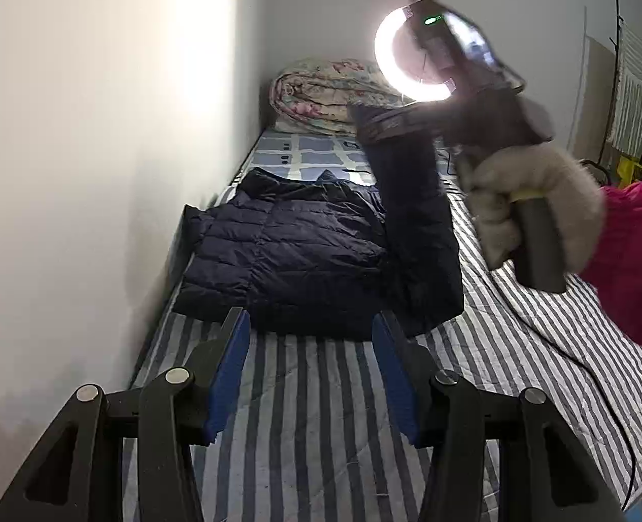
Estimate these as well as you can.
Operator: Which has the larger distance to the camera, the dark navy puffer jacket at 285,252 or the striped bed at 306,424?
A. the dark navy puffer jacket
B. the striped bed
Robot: A.
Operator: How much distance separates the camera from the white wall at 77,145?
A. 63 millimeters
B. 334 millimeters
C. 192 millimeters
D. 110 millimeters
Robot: C.
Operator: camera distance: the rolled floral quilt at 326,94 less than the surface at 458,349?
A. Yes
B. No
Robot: B.
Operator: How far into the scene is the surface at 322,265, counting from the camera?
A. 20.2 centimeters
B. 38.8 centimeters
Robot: B.
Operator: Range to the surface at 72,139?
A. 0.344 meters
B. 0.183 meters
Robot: B.
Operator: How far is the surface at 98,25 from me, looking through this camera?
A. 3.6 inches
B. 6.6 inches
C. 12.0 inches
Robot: B.
